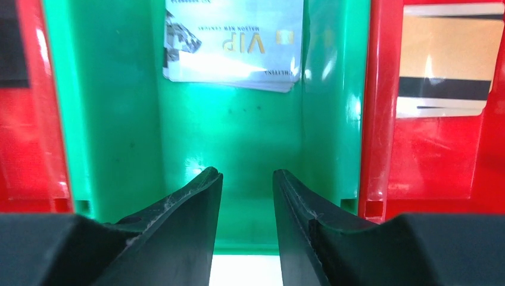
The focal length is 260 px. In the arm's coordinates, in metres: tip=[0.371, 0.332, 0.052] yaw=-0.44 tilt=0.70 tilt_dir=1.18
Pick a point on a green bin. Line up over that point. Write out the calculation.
Green bin: pixel (153, 128)
Where the gripper would land: (247, 164)
Offset right in the image ≈ -0.058 m
Offset up in the image ≈ 0.025 m
Image right, in the arm's axes = (cos(yaw), sin(yaw)) = (cos(-0.44), sin(-0.44)) = (0.905, -0.426)
Image up, in the arm's axes = (-sin(yaw), cos(yaw)) = (0.426, 0.905)
Move = offset right × image right + offset up × image up = -0.058 × (0.905, -0.426) + 0.025 × (0.426, 0.905) = (-0.042, 0.047) m
Goal = tip + move = (0.371, 0.332) + (-0.042, 0.047) = (0.329, 0.379) m
Distance to move = √((-0.042)² + 0.047²) = 0.063 m
Lined up before moving (within 0.02 m)? 0.063 ≥ 0.02, so no
